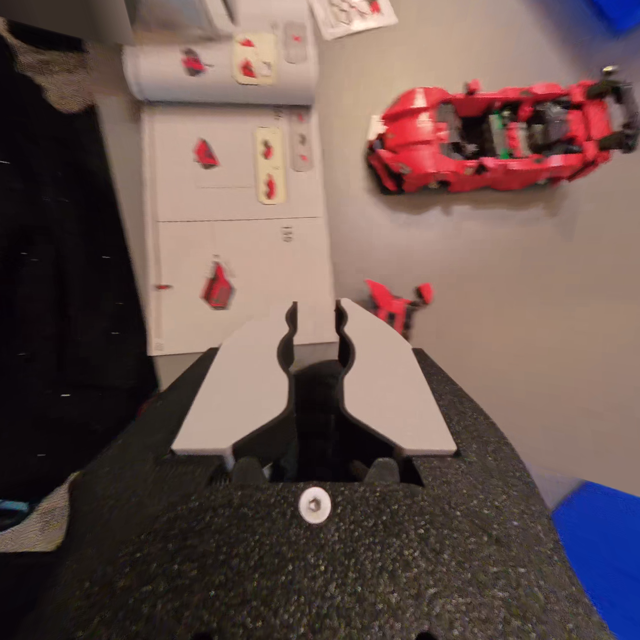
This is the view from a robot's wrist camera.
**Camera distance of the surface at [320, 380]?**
It's 0.172 meters away.

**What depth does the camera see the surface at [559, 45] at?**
Somewhere near 0.239 meters.

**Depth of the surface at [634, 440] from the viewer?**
Roughly 0.201 meters.

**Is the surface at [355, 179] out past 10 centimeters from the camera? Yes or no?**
Yes.

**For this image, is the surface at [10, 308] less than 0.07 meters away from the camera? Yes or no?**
No.

